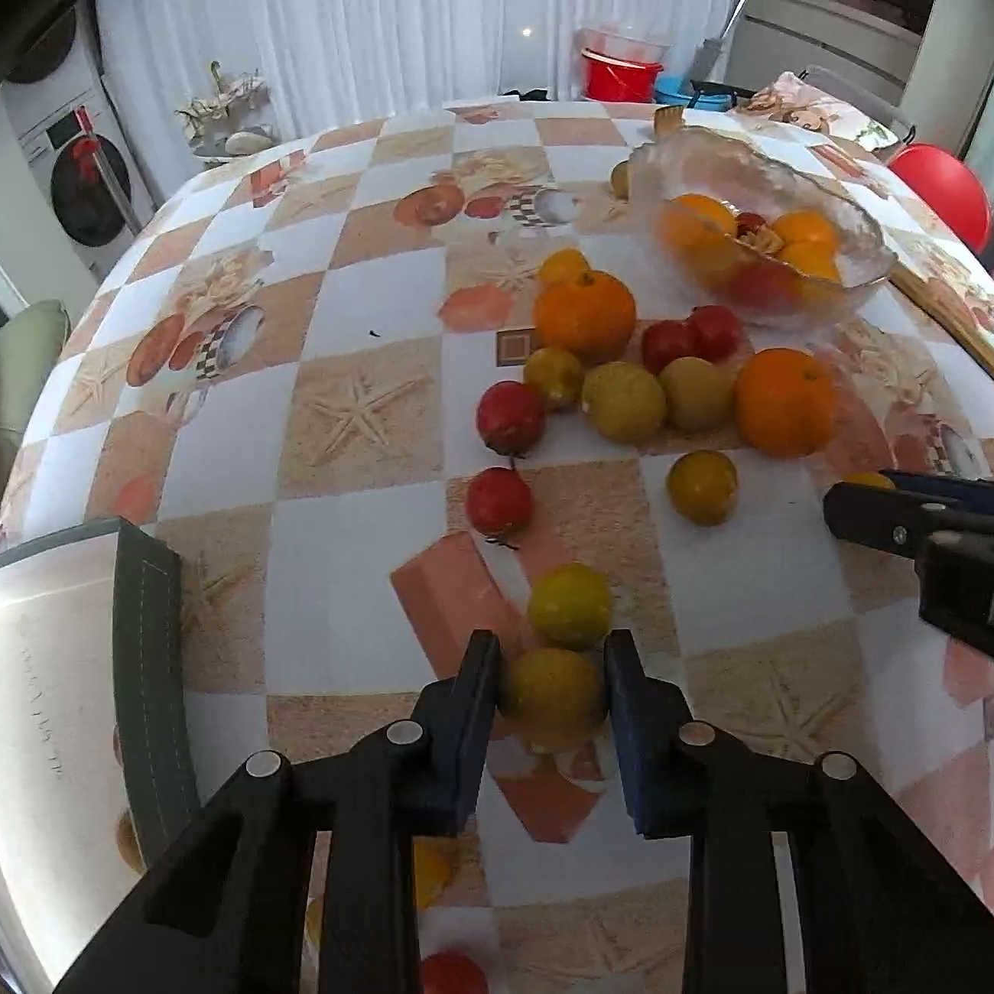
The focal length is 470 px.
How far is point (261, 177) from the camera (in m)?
0.250
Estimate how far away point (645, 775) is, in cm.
7.1
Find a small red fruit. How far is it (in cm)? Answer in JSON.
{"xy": [511, 415], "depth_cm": 13.7}
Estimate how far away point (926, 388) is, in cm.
17.5
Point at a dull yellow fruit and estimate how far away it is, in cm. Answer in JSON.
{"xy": [698, 388], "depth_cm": 14.1}
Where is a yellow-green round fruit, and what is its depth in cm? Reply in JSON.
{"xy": [570, 599], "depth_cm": 11.9}
